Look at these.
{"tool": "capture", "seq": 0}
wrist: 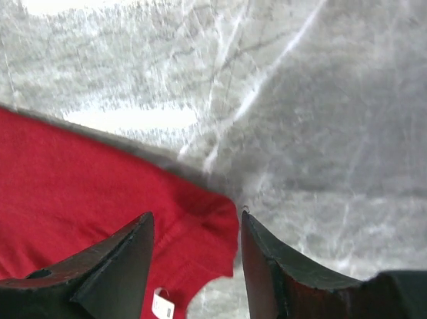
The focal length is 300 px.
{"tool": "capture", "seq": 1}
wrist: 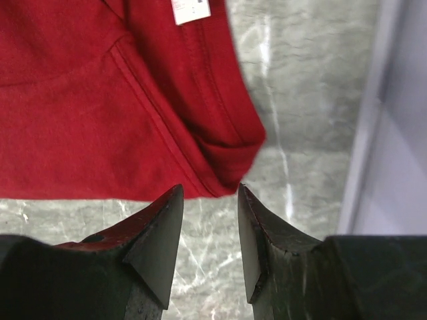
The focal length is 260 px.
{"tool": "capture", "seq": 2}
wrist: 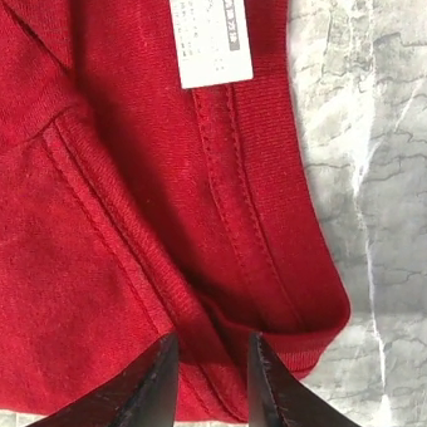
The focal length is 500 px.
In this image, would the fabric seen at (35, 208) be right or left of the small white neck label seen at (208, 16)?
Left

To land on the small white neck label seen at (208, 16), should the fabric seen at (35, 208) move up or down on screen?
Up

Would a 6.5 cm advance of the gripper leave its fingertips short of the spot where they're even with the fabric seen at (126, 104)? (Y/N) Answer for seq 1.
N

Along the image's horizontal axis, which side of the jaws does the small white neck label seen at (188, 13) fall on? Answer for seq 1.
Left

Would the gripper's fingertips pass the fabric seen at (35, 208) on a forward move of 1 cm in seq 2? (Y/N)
N

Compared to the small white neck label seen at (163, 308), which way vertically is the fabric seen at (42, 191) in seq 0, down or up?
Up

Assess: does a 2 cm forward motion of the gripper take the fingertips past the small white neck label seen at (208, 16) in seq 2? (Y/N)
N

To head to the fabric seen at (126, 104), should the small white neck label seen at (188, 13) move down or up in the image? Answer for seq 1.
Down

